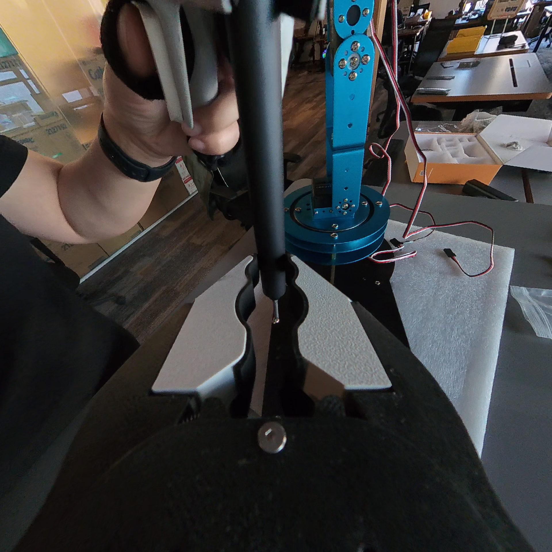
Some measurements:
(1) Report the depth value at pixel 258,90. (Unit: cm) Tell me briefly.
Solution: Roughly 7.5 centimetres from the viewpoint.
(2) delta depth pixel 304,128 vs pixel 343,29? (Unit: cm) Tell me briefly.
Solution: About 368.5 centimetres.
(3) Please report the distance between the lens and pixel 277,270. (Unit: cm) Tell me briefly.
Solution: 13.4 centimetres from the camera.
